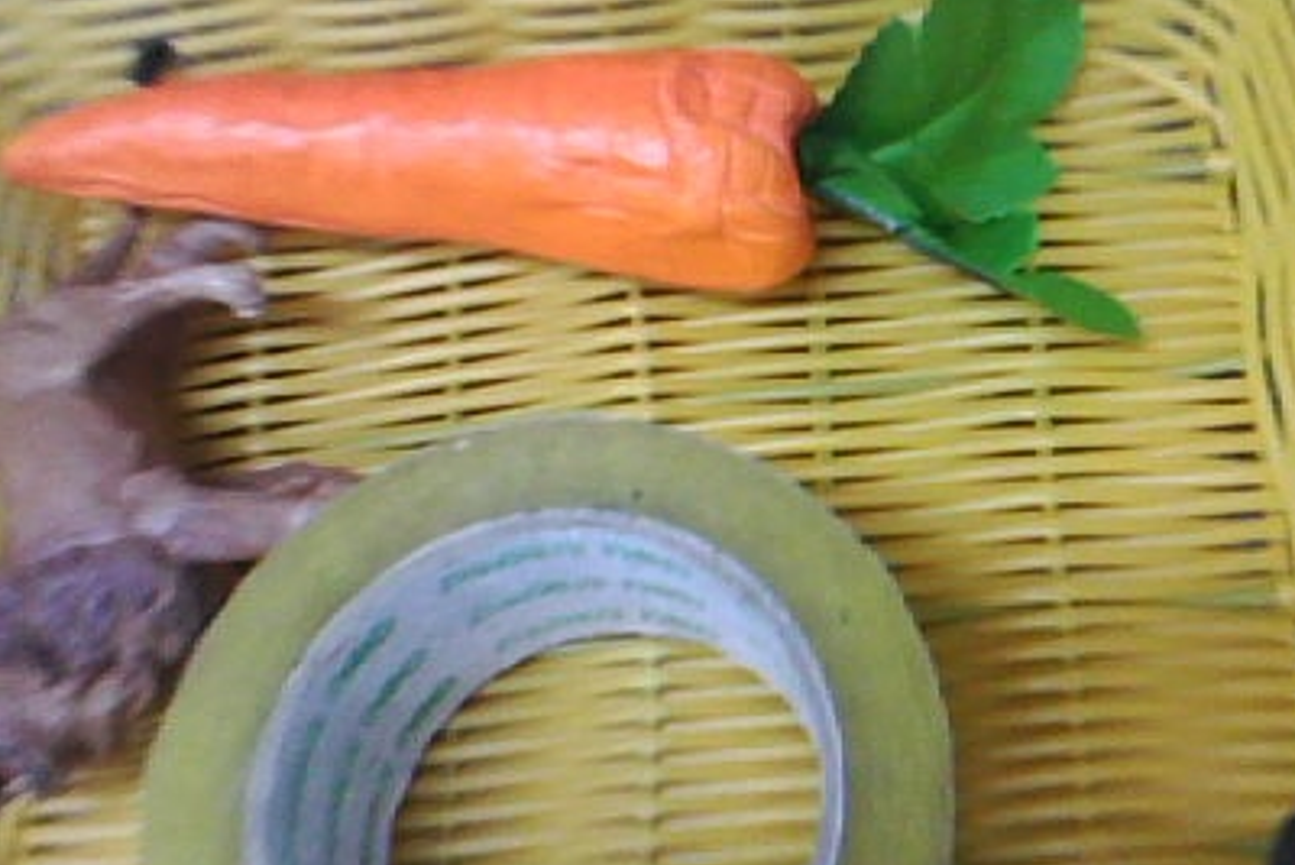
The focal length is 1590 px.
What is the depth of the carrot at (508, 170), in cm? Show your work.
Real span ≈ 13.6 cm
Opposite edges: (4, 170), (794, 170)
Apparent span = 794 − 4 = 790 px
Distance from the camera = focal length × real span ÷ apparent span = 1590 × 13.6 ÷ 790 = 27.4 cm
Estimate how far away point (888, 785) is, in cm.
21.4
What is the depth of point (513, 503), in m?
0.236
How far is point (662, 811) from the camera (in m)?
0.264
